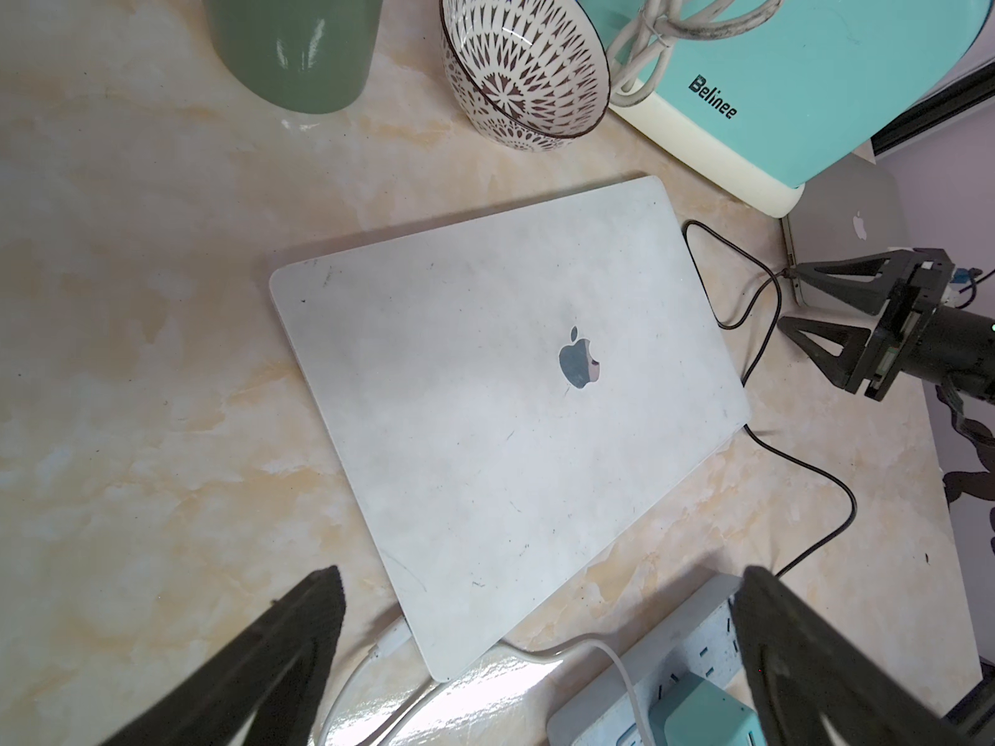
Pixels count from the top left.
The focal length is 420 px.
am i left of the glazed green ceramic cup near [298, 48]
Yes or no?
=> no
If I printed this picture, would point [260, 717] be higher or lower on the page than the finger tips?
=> lower
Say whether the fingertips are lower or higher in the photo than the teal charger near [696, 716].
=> higher
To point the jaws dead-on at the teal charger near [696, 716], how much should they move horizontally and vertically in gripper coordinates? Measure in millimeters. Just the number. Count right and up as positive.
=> (91, -179)
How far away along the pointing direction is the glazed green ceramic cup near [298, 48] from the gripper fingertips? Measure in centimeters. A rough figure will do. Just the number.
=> 17
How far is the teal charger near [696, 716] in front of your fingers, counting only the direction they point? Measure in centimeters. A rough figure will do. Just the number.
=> 6
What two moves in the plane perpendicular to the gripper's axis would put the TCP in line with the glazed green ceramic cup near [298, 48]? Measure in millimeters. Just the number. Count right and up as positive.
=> (-109, 122)
